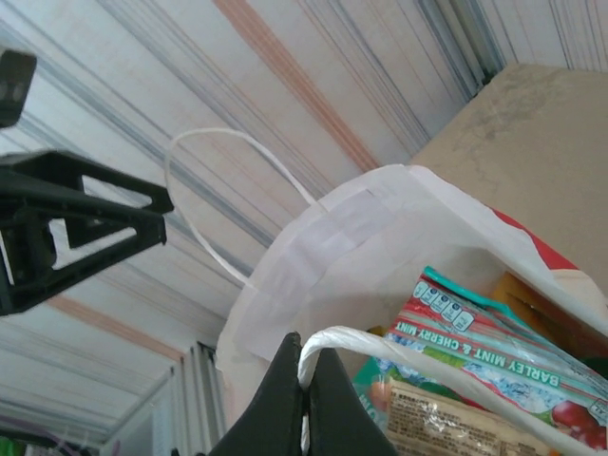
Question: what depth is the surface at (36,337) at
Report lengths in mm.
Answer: 626 millimeters

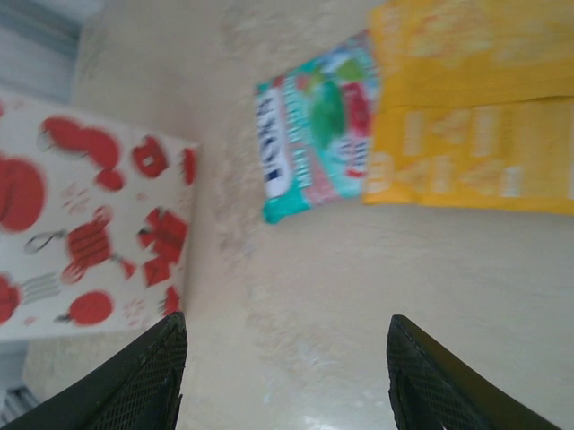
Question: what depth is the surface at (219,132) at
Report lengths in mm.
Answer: 388 millimeters

